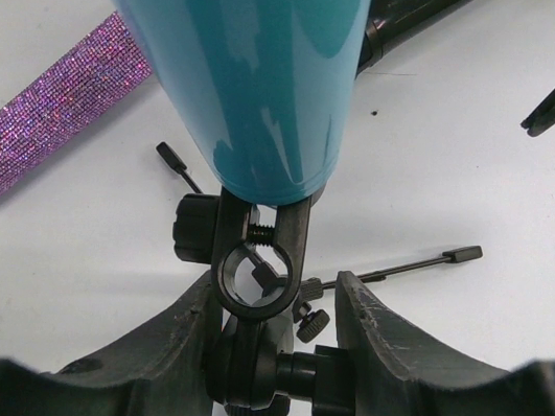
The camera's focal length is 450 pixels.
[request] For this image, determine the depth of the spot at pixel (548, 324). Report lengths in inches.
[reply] 10.9 inches.
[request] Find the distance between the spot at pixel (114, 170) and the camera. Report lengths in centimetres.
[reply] 30.5 centimetres.
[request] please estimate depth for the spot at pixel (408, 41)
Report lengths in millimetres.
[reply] 297 millimetres.
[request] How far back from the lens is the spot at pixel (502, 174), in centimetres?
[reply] 28.7 centimetres.
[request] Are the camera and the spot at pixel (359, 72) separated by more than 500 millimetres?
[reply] No.
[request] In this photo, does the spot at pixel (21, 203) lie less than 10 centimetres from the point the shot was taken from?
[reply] No.
